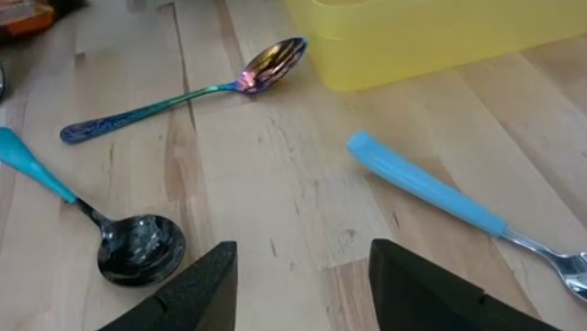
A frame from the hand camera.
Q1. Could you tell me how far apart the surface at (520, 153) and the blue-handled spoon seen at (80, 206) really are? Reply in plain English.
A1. The vector from the surface at (520, 153) to the blue-handled spoon seen at (80, 206) has a length of 248 mm.

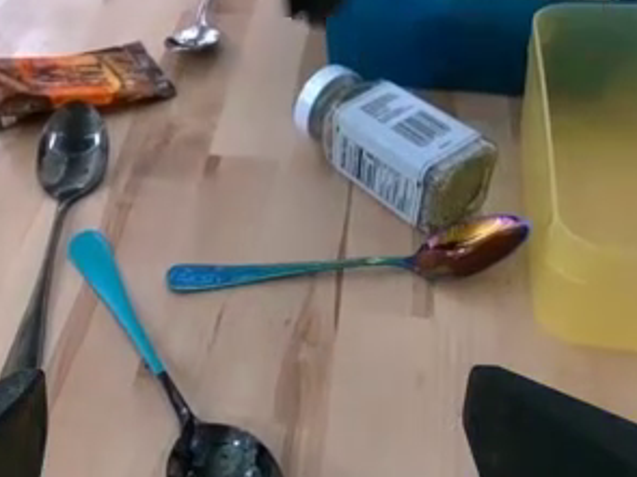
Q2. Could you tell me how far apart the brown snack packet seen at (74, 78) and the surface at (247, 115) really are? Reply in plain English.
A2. The vector from the brown snack packet seen at (74, 78) to the surface at (247, 115) has a length of 121 mm.

